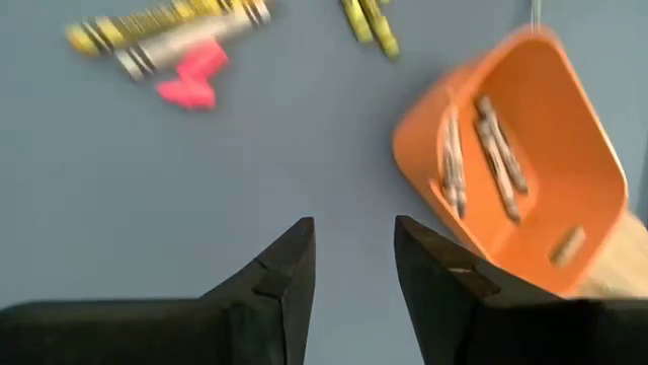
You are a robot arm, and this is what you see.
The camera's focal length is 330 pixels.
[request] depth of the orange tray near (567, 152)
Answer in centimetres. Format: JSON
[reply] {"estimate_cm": 23}
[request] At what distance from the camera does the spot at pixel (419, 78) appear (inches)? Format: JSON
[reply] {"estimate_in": 9}
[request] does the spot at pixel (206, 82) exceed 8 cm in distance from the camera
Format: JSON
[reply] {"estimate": true}
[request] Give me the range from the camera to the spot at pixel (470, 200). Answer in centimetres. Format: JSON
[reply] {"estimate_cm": 24}
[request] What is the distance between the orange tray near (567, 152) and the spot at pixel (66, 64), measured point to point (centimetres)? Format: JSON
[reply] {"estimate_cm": 30}
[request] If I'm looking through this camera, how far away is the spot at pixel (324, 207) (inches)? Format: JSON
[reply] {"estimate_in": 8}
